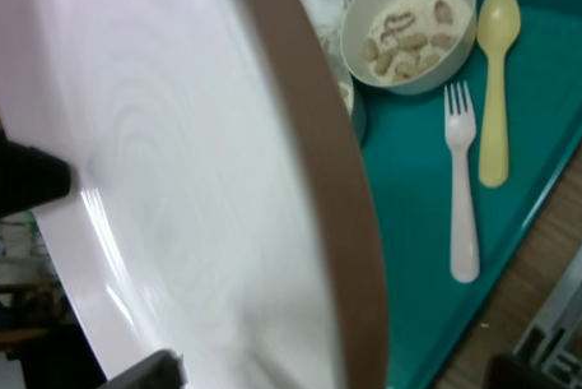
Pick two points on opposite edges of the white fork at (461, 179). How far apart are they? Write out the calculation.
Real size ~ 16.2 cm
Endpoints: (459, 84), (464, 282)
Size in pixels = sqrt((464 - 459)**2 + (282 - 84)**2) = 198 px
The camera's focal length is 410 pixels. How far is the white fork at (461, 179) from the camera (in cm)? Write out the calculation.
Distance = focal length * real size / size in pixels = 410 * 16.2 / 198 = 33.5 cm
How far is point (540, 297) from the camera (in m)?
0.297
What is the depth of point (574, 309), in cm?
23.6
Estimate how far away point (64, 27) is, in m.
0.130
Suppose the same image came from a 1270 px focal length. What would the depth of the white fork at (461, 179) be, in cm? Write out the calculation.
Distance = focal length * real size / size in pixels = 1270 * 16.2 / 198 = 103.9 cm
